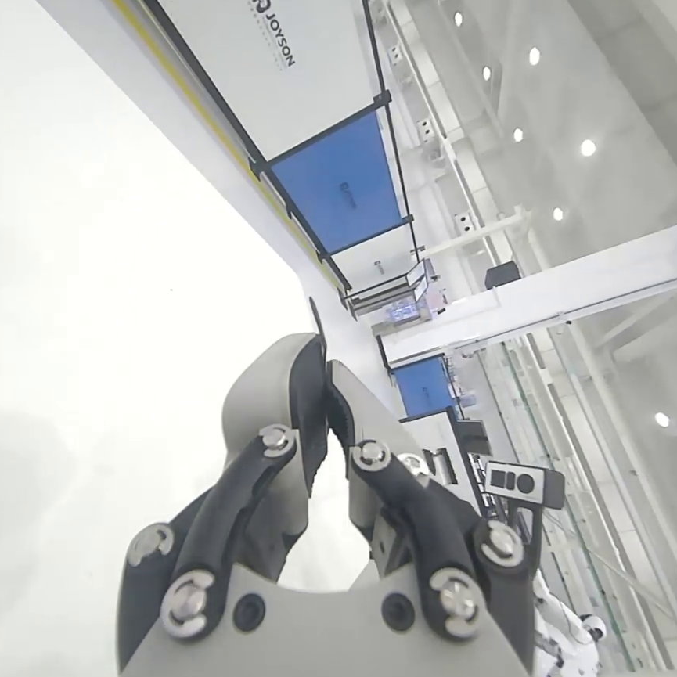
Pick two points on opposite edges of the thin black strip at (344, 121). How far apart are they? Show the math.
Physical size ≈ 92.5 cm
Edges: (262, 170), (390, 95)
Size in pixels = √((390 − 262)² + (170 − 95)²) = 148 px
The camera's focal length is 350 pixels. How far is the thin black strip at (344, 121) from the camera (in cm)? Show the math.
Distance from the camera = focal length × physical size / size in pixels = 350 × 92.5 / 148 = 218.8 cm
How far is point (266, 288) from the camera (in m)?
0.588
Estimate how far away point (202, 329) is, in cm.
37.8
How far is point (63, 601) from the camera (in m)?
0.179
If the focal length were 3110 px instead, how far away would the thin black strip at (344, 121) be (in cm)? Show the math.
Distance from the camera = focal length × physical size / size in pixels = 3110 × 92.5 / 148 = 1943.8 cm
